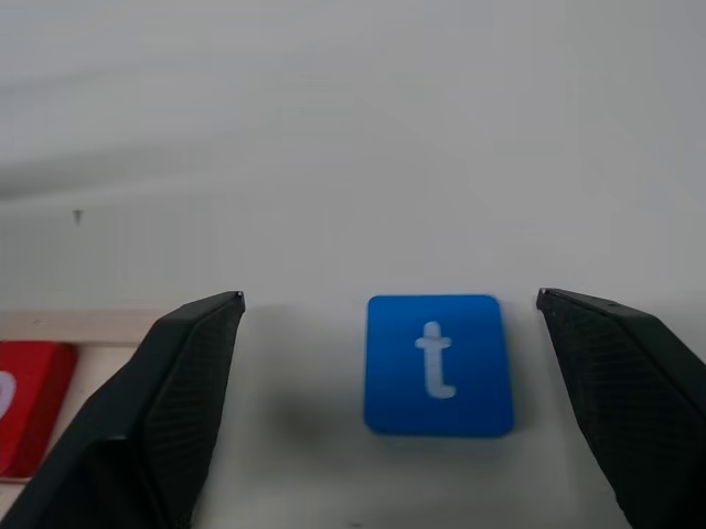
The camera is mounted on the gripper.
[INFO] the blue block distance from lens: 9.3 centimeters
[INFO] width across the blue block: 3.0 centimeters
